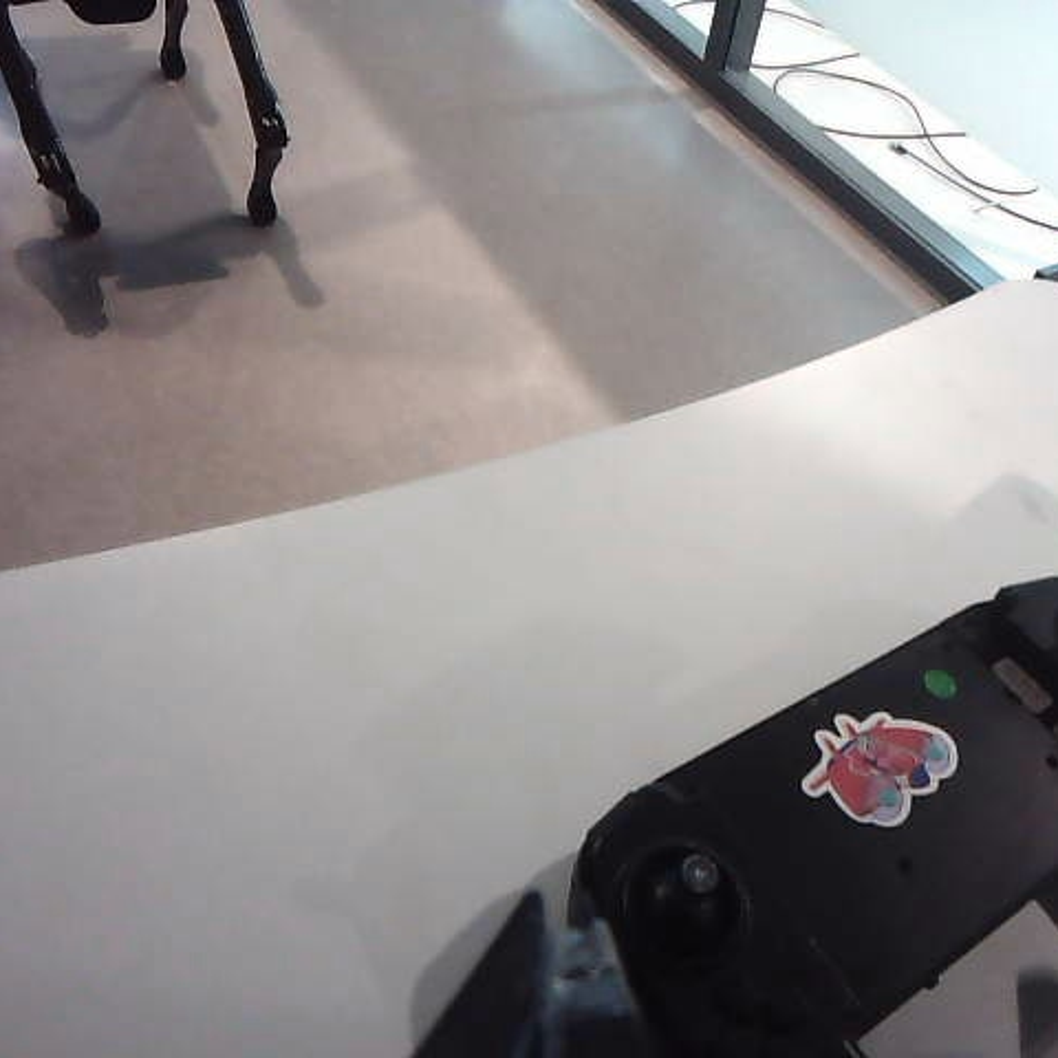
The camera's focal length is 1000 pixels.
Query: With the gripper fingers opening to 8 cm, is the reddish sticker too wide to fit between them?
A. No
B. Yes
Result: A
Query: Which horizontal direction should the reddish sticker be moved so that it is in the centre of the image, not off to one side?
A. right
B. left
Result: B
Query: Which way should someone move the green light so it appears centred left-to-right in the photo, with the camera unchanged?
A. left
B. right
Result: A
